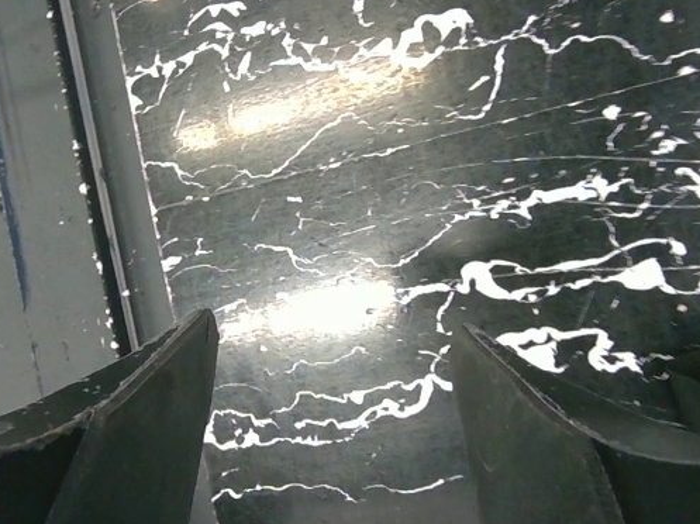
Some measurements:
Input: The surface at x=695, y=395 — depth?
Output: The camera depth at the surface at x=695, y=395 is 24.1 centimeters.
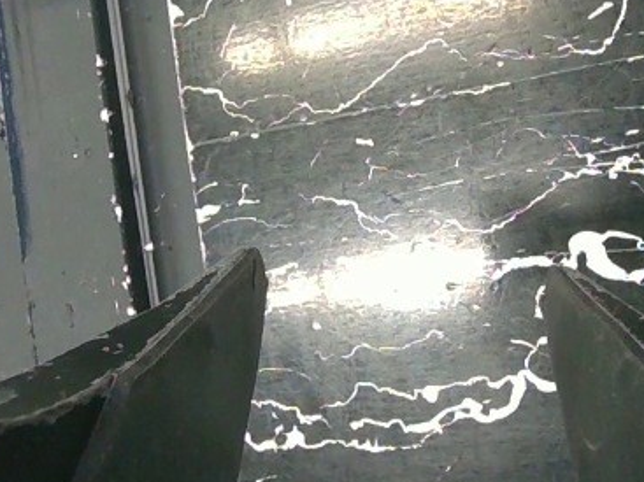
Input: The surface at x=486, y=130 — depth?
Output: The camera depth at the surface at x=486, y=130 is 28.4 centimeters.
